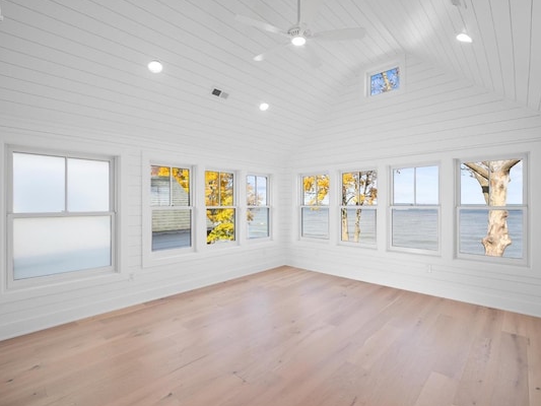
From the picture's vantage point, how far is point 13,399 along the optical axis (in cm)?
218

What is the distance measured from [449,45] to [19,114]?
462 centimetres

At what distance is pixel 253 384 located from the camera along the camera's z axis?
86.9 inches

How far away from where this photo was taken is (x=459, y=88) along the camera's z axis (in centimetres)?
385

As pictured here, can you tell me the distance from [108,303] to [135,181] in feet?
5.40

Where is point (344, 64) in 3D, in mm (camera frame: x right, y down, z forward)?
(1178, -2174, 4459)

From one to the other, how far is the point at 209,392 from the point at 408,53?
16.2ft

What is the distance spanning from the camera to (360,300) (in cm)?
395

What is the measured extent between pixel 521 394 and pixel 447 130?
3275mm

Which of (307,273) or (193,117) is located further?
(307,273)

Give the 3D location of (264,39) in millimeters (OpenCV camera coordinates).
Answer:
(-60, -1952, 3456)

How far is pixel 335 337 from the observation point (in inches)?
115

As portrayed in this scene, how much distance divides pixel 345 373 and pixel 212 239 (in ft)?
11.3

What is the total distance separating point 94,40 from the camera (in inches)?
111

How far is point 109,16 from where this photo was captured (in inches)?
106

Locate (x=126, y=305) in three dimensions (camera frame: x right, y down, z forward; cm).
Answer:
(-192, 137, 400)

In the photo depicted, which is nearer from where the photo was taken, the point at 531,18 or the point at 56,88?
the point at 531,18

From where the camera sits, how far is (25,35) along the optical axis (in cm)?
259

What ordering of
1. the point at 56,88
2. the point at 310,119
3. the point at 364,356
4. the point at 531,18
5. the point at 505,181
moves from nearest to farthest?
the point at 531,18
the point at 364,356
the point at 56,88
the point at 505,181
the point at 310,119

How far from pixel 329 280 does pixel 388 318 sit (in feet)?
5.57

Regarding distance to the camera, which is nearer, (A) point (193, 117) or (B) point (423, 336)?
(B) point (423, 336)

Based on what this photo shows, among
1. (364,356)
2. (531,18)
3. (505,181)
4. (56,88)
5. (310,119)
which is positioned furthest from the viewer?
(310,119)

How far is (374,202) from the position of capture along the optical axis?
5.10m
